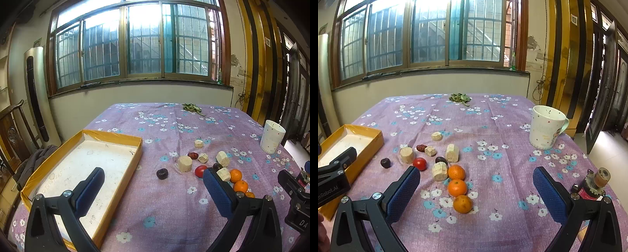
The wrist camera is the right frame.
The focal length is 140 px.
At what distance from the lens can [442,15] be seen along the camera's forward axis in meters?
1.117

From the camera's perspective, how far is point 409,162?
284 mm

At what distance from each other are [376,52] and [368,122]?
58.74 inches

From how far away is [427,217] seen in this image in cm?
17.9

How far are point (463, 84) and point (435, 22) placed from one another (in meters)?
0.835

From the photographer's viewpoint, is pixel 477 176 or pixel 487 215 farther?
pixel 477 176

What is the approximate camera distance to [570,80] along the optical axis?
1.036 m

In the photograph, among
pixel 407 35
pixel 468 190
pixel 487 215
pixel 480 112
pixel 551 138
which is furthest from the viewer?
pixel 407 35

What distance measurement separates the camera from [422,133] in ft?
1.294

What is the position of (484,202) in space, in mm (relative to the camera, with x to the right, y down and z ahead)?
(20, 137, 212)

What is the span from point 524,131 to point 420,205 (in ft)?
1.241

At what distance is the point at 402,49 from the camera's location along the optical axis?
1.219 metres

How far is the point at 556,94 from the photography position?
1.218 m

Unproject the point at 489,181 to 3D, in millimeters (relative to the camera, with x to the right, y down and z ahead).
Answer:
(33, 112, 255)

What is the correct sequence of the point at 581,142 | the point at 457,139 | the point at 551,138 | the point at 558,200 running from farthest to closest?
the point at 581,142
the point at 457,139
the point at 551,138
the point at 558,200

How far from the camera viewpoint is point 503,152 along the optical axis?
336mm

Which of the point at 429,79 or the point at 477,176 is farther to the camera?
the point at 429,79

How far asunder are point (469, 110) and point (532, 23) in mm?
1327

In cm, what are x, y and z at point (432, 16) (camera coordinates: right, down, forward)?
(-47.6, -124.6, 111.5)

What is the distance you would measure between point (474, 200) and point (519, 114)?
0.430 m

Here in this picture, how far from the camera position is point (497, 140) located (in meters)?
0.383

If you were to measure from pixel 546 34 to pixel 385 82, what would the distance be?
1887 mm
